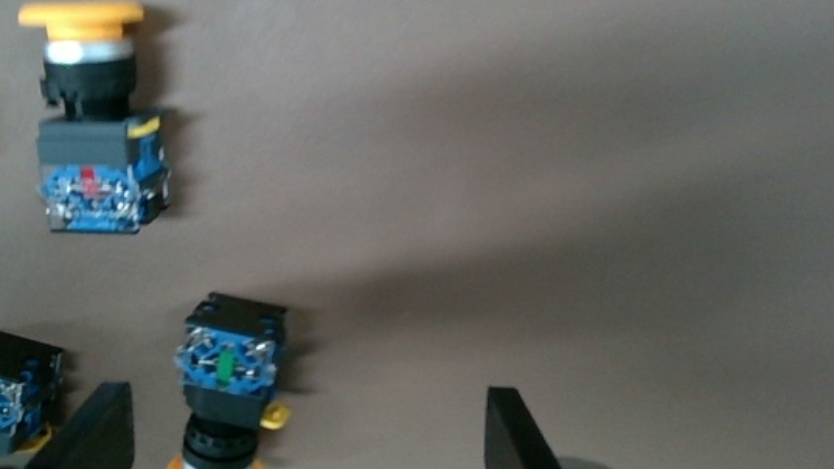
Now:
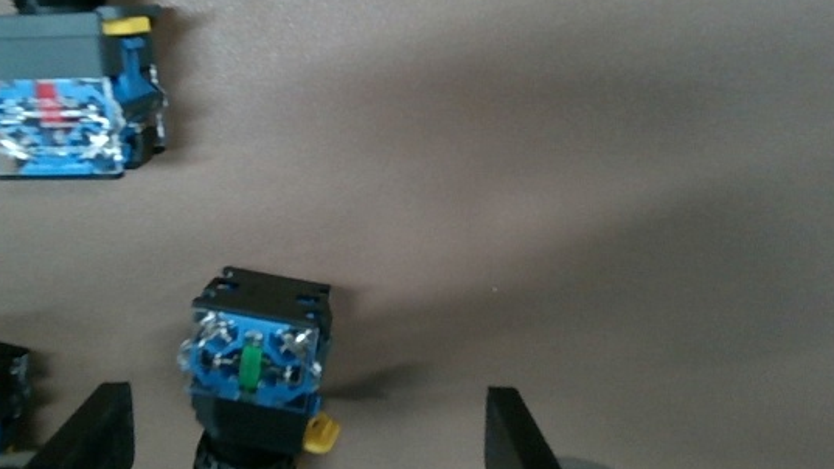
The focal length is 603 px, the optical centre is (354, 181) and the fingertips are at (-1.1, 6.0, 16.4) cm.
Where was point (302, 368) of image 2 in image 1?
[261, 368]
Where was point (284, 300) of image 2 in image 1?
[251, 319]
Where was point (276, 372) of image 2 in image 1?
[243, 370]
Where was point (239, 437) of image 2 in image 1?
[217, 416]
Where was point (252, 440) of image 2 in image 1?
[226, 418]
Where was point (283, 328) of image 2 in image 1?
[248, 340]
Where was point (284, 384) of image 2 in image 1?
[248, 379]
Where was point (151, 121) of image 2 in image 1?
[159, 189]
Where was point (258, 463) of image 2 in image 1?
[230, 435]
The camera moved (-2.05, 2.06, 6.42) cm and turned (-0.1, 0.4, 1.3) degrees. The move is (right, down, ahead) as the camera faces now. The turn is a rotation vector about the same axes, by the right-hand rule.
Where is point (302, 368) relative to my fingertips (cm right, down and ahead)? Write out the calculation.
In image 1: (261, 368)
Lens distortion: small
Without the rotation = (261, 368) rotated by (0.1, -0.4, -1.3) degrees = (261, 369)
Shift in x = 261 - 302 = -41 px
Pixels from centre = 261 - 354 = -93 px
Depth = (focal length * move right - pixels from centre * move ahead) / shift = (603 * (-2.05) - (-93) * 6.42) / (-41) = (-1236.15 - (-597.06)) / (-41) = -639.09 / (-41) = 15.6 cm
Right of the camera = (x - centre x) * depth / focal length = (302 - 354) * 15.6 / 603 = -1.3 cm
Down from the camera = (y - centre y) * depth / focal length = (368 - 181) * 15.6 / 603 = 4.8 cm
Offset = (right, down, depth) - fingertips = (-1.3, 4.8, 15.6) - (-1.1, 6.0, 16.4) = (-0.2, -1.2, -0.8) cm
If I closed now, would that point be between the fingertips? maybe
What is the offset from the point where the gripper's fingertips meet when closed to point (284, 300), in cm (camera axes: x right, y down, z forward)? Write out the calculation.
In image 1: (251, 319)
Lens distortion: small
Without the rotation = (251, 319) rotated by (0.1, -0.4, -1.3) degrees = (250, 320)
Shift in x = 250 - 284 = -34 px
Pixels from centre = 250 - 354 = -104 px
Depth = (focal length * move right - pixels from centre * move ahead) / shift = (603 * (-2.05) - (-104) * 6.42) / (-34) = (-1236.15 - (-667.68)) / (-34) = -568.47 / (-34) = 16.7 cm
Right of the camera = (x - centre x) * depth / focal length = (284 - 354) * 16.7 / 603 = -1.9 cm
Down from the camera = (y - centre y) * depth / focal length = (300 - 181) * 16.7 / 603 = 3.3 cm
Offset = (right, down, depth) - fingertips = (-1.9, 3.3, 16.7) - (-1.1, 6.0, 16.4) = (-0.8, -2.7, 0.3) cm
If I closed now, would that point be between the fingertips? no
